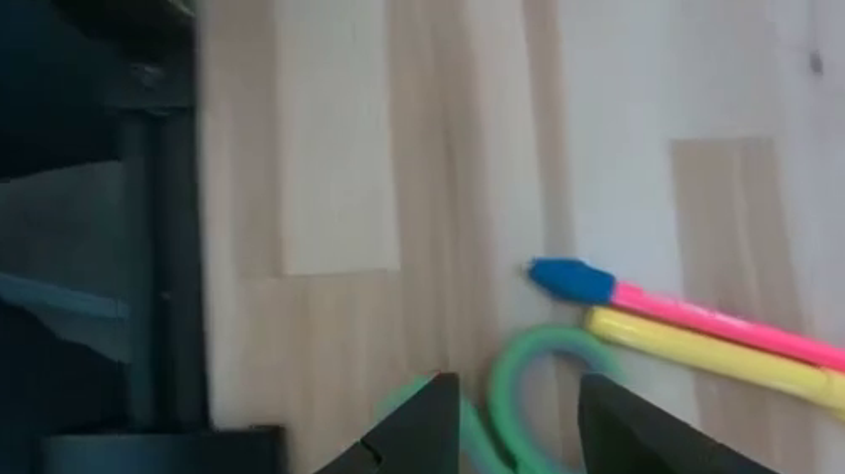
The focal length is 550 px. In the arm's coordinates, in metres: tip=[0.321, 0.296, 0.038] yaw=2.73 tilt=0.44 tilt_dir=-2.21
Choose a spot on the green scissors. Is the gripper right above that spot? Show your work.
Green scissors: pixel (509, 436)
Where the gripper would land: (486, 375)
Error right in the picture: about 0.007 m
Error up in the picture: about -0.018 m
Picture right, in the arm's axes = (cos(yaw), sin(yaw)) = (cos(2.73), sin(2.73)) = (-0.916, 0.400)
Picture up, in the arm's axes = (-sin(yaw), cos(yaw)) = (-0.400, -0.916)
Move = error right * picture right + error up * picture up = 0.007 * (-0.916, 0.400) + (-0.018) * (-0.400, -0.916) = (0.001, 0.019) m
New position = tip + move = (0.321, 0.296) + (0.001, 0.019) = (0.322, 0.315) m
Distance to move = sqrt(0.001^2 + 0.019^2) = 0.019 m
Lined up (within 0.02 m)? 0.019 < 0.02, so yes
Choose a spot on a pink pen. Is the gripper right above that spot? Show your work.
Pink pen: pixel (773, 345)
Where the gripper would land: (486, 375)
Error right in the picture: about 0.091 m
Error up in the picture: about 0.009 m
Picture right, in the arm's axes = (cos(yaw), sin(yaw)) = (cos(2.73), sin(2.73)) = (-0.916, 0.400)
Picture up, in the arm's axes = (-sin(yaw), cos(yaw)) = (-0.400, -0.916)
Move = error right * picture right + error up * picture up = 0.091 * (-0.916, 0.400) + 0.009 * (-0.400, -0.916) = (-0.087, 0.028) m
New position = tip + move = (0.321, 0.296) + (-0.087, 0.028) = (0.234, 0.324) m
Distance to move = sqrt((-0.087)^2 + 0.028^2) = 0.091 m
Lined up (within 0.02 m)? 0.091 >= 0.02, so no
